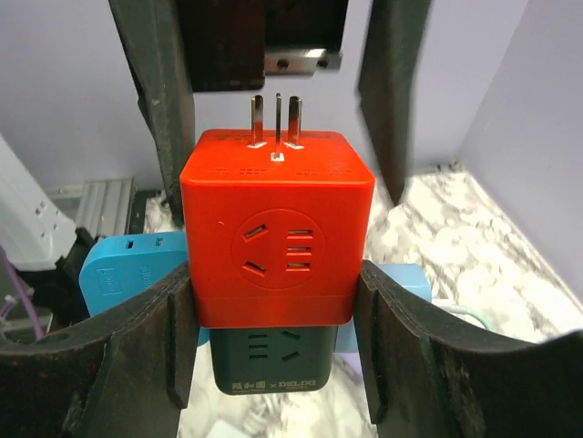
- Estimate the distance from the camera to the surface at (521,420).
- Estimated at 4.4 cm.
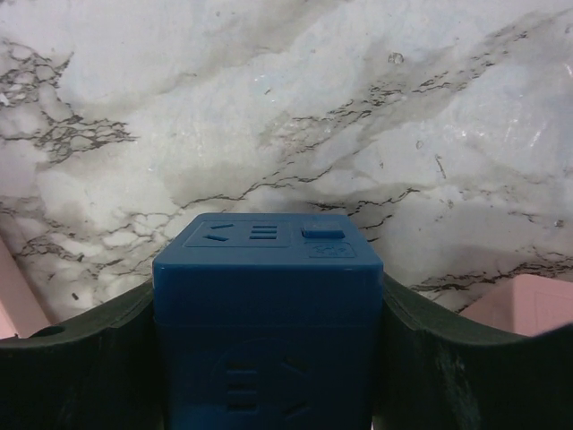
- Estimate the distance from the camera to the surface at (163,68).
- Estimated at 18.2 cm.
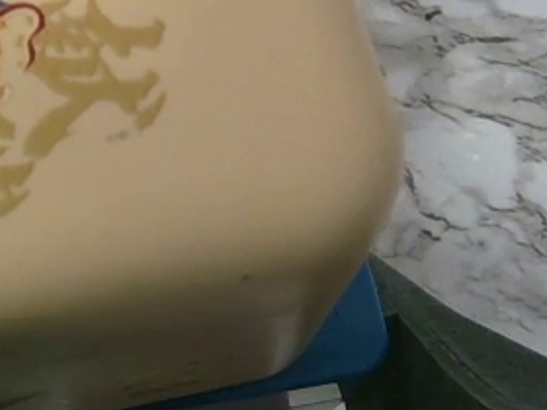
- Estimate the distance from the camera to the surface at (534,239).
- Estimated at 27.8 cm.
